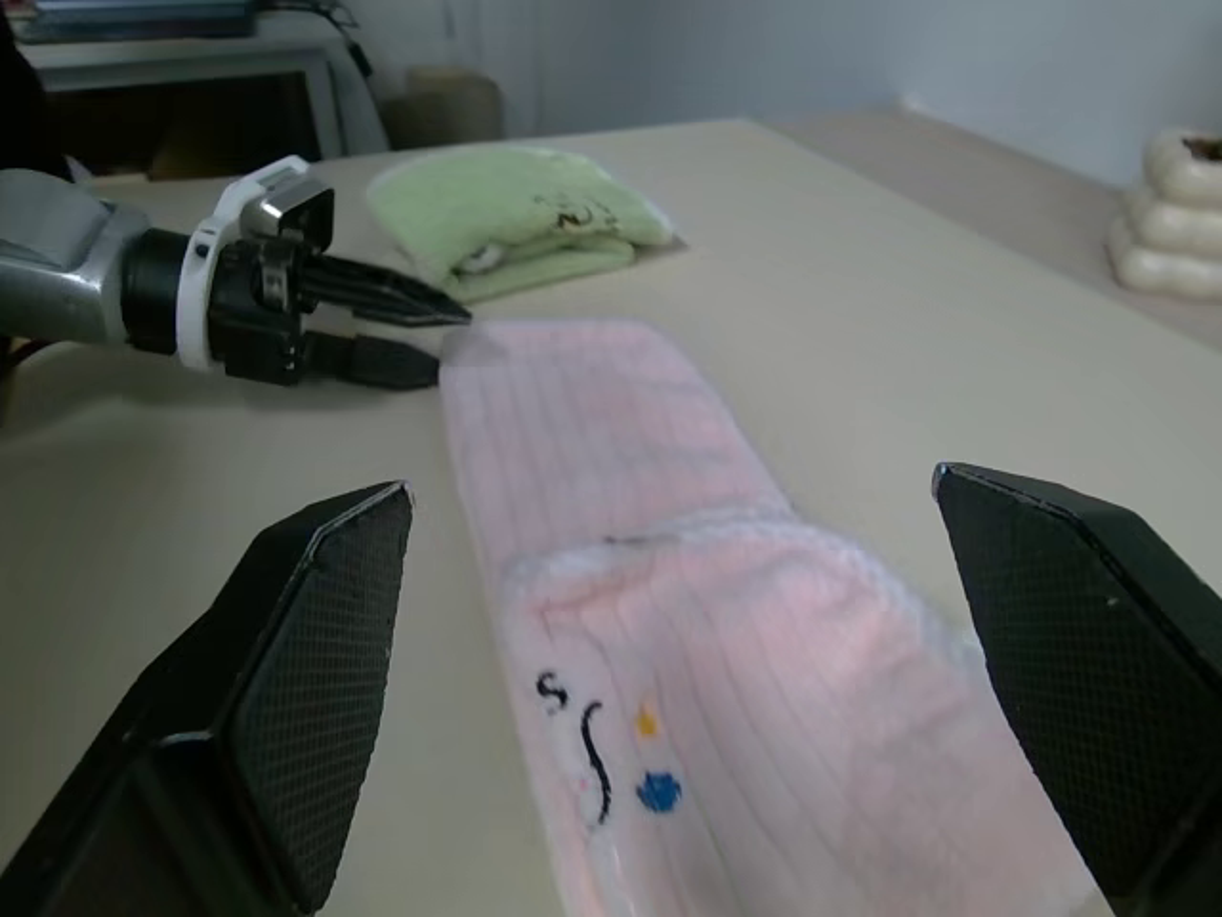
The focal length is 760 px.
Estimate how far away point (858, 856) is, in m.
0.194
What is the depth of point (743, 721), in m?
0.225
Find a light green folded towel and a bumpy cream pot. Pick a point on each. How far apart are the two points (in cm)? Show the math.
Light green folded towel: at (514, 213), depth ≈ 43.3 cm
Bumpy cream pot: at (1177, 213), depth ≈ 45.1 cm
Gap in the image plane ≈ 39.7 cm
Depth gap = 45.1 − 43.3 = 1.8 cm
Straight-line distance = √(gap in the image plane² + depth gap²) = √(39.7² + 1.8²) = 39.7 cm
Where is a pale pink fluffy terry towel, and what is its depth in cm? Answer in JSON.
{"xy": [638, 612], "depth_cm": 25.7}
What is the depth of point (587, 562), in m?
0.273
